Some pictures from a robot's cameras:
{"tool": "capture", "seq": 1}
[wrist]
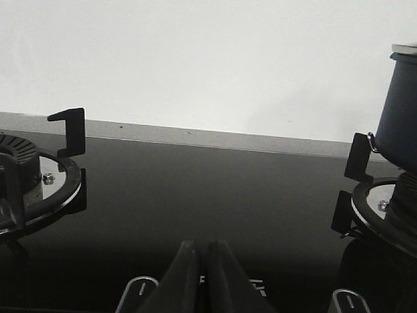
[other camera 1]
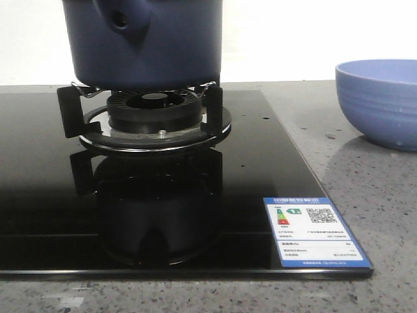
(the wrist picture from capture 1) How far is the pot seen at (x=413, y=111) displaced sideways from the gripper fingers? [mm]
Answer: right: 160 millimeters
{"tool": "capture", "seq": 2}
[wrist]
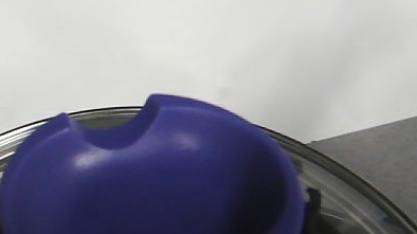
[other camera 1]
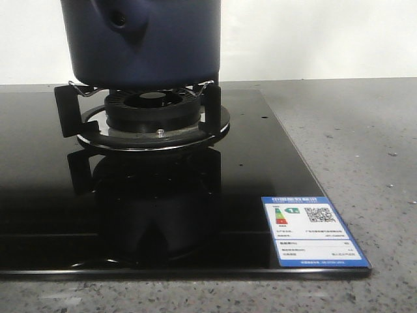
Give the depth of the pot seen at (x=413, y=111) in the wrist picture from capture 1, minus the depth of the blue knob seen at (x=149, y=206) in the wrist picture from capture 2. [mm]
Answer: 172 millimeters
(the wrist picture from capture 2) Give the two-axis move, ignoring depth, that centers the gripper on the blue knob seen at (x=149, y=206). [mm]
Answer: right: 0 millimeters, up: 9 millimeters
